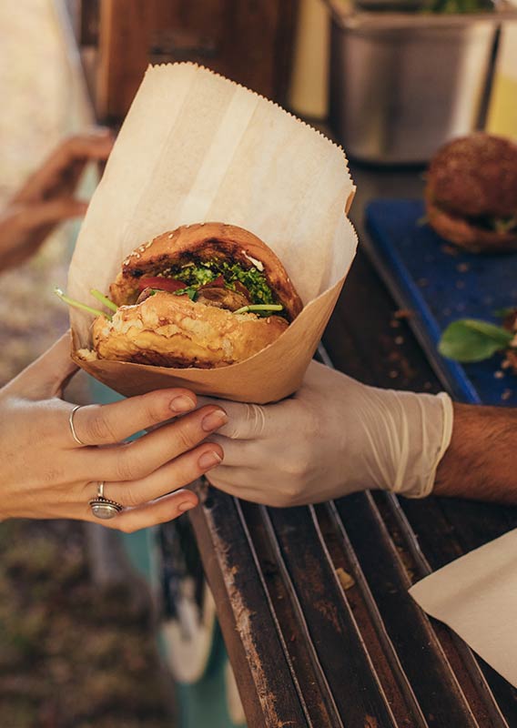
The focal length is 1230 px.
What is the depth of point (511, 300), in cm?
93.3
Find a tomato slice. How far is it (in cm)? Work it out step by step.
Pixel: (161, 284)
Opposite edges: (138, 282), (186, 285)
Size in the image = √((186 - 138)² + (285 - 282)²) = 48 px
Physical size ≈ 2.6 cm
Distance from the camera = focal length × physical size / size in the image = 1230 × 2.6 / 48 = 66.6 cm
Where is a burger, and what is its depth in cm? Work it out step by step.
Pixel: (196, 300)
Opposite edges: (92, 328), (287, 277)
Size in the image = √((287 - 92)² + (328 - 277)²) = 202 px
Physical size ≈ 11.1 cm
Distance from the camera = focal length × physical size / size in the image = 1230 × 11.1 / 202 = 67.6 cm
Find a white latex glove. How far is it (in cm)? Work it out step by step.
Pixel: (331, 441)
Opposite edges: (211, 470), (451, 429)
Size in the image = √((451 - 211)² + (470 - 429)²) = 243 px
Physical size ≈ 14.3 cm
Distance from the camera = focal length × physical size / size in the image = 1230 × 14.3 / 243 = 72.4 cm
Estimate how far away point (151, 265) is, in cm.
69.3
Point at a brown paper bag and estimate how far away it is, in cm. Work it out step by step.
Pixel: (227, 183)
Opposite edges: (197, 65), (243, 399)
Size in the image = √((243 - 197)² + (399 - 65)²) = 337 px
Physical size ≈ 19.6 cm
Distance from the camera = focal length × physical size / size in the image = 1230 × 19.6 / 337 = 71.5 cm
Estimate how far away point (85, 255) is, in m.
0.730
